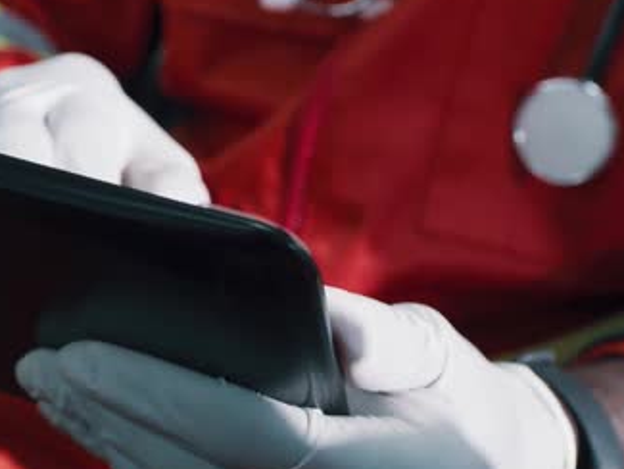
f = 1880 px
Q: Let's figure out how wide the stethoscope chest piece is.
A: 7.1 centimetres
B: 4.7 centimetres
C: 3.1 centimetres
D: 2.0 centimetres
A: B
